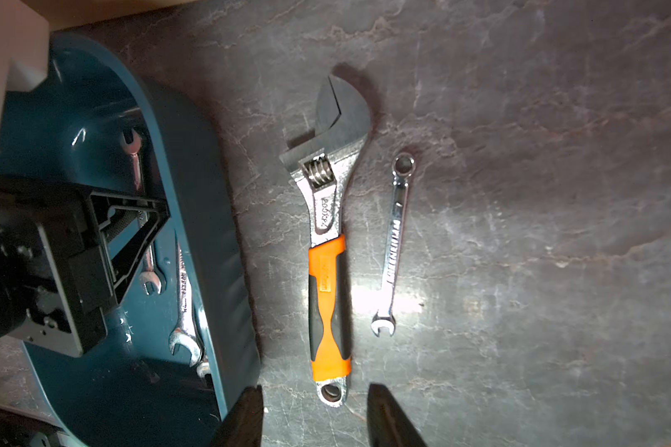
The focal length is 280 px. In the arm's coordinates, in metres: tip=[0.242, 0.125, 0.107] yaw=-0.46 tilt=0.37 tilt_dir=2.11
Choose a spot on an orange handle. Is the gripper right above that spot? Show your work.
Orange handle: at (327, 276)
Where the gripper would land: (360, 286)
Offset right in the picture ≈ -0.018 m
Offset up in the picture ≈ 0.010 m
Picture right, in the arm's axes = (cos(yaw), sin(yaw)) = (cos(-0.46), sin(-0.46)) = (0.896, -0.444)
Picture up, in the arm's axes = (-sin(yaw), cos(yaw)) = (0.444, 0.896)
Move = offset right · picture right + offset up · picture up = -0.018 · (0.896, -0.444) + 0.010 · (0.444, 0.896) = (-0.012, 0.017) m
New position = tip + move = (0.242, 0.125) + (-0.012, 0.017) = (0.230, 0.142) m
Distance to move = √((-0.012)² + 0.017²) = 0.021 m
Lined up (within 0.02 m)? 0.021 ≥ 0.02, so no
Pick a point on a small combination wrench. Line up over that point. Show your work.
Small combination wrench: at (394, 245)
Where the gripper would land: (360, 286)
Offset right in the picture ≈ 0.019 m
Offset up in the picture ≈ 0.029 m
Picture right, in the arm's axes = (cos(yaw), sin(yaw)) = (cos(-0.46), sin(-0.46)) = (0.896, -0.444)
Picture up, in the arm's axes = (-sin(yaw), cos(yaw)) = (0.444, 0.896)
Move = offset right · picture right + offset up · picture up = 0.019 · (0.896, -0.444) + 0.029 · (0.444, 0.896) = (0.030, 0.018) m
New position = tip + move = (0.242, 0.125) + (0.030, 0.018) = (0.272, 0.143) m
Distance to move = √(0.030² + 0.018²) = 0.035 m
Lined up to begin with (within 0.02 m)? 0.035 ≥ 0.02, so no
